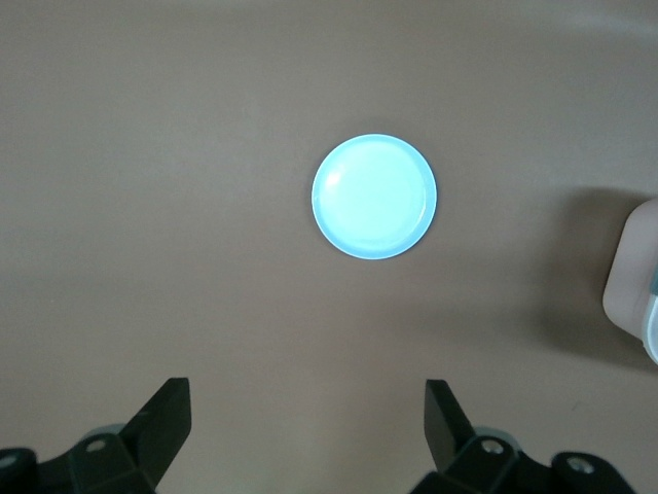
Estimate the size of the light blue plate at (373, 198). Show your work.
Real span ≈ 18.6 cm
Edge pixels: (374, 134), (374, 258)
Span in the image = 258 − 134 = 124 px
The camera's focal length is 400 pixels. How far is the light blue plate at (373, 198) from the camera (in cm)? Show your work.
Distance from the camera = focal length × real span ÷ span in the image = 400 × 18.6 ÷ 124 = 60.0 cm
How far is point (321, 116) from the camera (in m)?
0.607
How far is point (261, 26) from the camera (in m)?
0.599
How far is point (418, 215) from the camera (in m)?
0.602
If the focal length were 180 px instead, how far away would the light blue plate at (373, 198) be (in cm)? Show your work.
Distance from the camera = focal length × real span ÷ span in the image = 180 × 18.6 ÷ 124 = 27.0 cm
